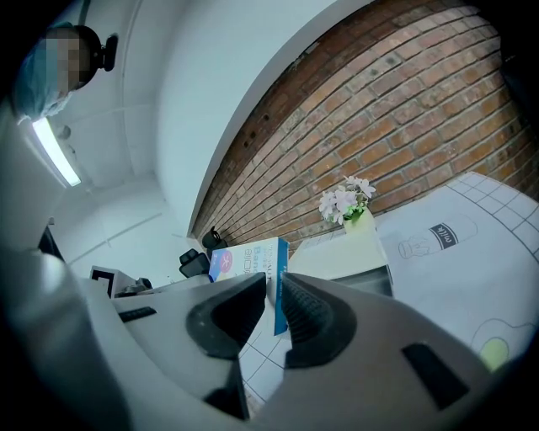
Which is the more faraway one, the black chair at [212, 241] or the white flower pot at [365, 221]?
the black chair
